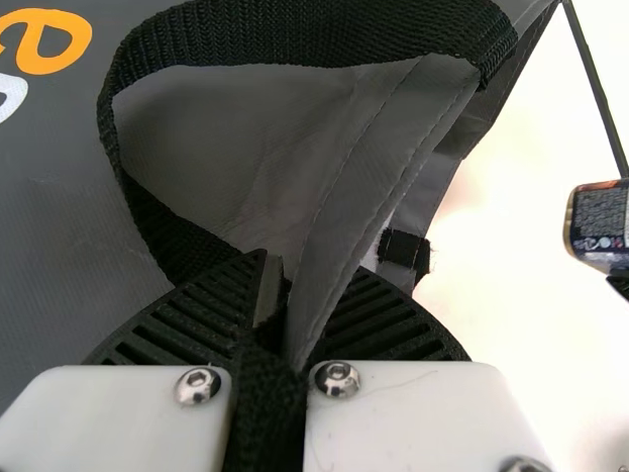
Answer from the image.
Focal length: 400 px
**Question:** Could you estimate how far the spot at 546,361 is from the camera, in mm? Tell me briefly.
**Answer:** Looking through the camera, the spot at 546,361 is about 328 millimeters away.

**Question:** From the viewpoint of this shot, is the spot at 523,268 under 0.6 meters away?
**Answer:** Yep

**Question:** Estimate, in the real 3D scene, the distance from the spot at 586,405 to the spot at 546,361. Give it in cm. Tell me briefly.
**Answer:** From the spot at 586,405 to the spot at 546,361 it is 4.7 centimeters.

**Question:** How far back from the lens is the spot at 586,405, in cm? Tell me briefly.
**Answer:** The spot at 586,405 lies at roughly 32.5 centimeters from the camera.

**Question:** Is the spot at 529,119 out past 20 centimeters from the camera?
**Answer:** Yep

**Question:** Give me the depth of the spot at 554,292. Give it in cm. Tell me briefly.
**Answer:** The distance between the lens and the spot at 554,292 is 35.1 centimeters.

